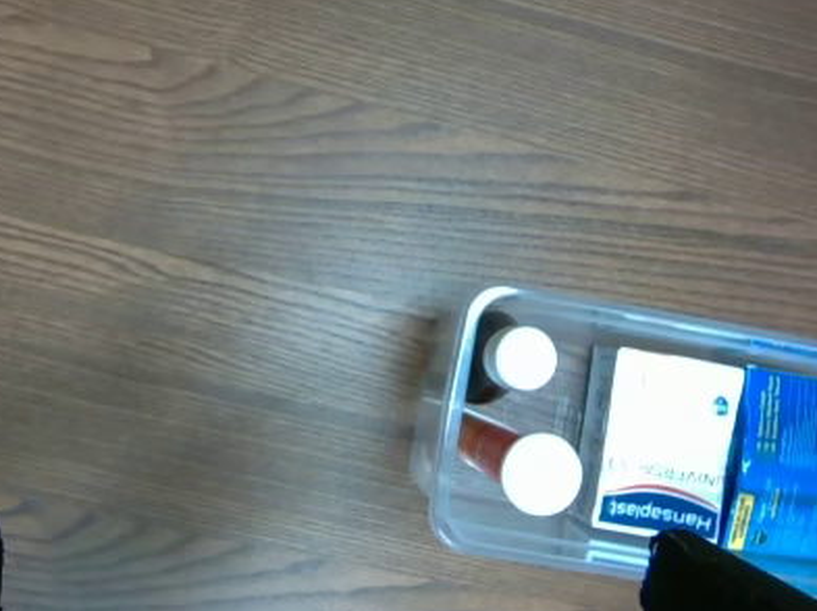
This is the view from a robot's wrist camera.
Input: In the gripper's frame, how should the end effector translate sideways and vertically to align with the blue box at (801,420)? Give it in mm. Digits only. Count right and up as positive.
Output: +291, -164
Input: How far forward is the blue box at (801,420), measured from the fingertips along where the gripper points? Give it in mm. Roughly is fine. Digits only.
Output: 266
